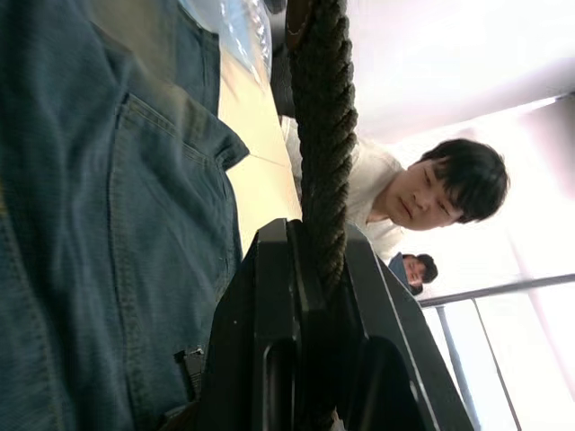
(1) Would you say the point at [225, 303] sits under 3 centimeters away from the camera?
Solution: no
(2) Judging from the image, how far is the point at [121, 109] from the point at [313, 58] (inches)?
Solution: ~7.9 inches
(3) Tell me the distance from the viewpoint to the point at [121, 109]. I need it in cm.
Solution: ~22.9 centimeters
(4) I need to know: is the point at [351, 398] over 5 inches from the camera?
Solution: no
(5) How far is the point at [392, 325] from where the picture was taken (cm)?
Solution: ~5.6 centimeters
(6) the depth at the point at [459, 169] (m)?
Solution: ~0.765 meters
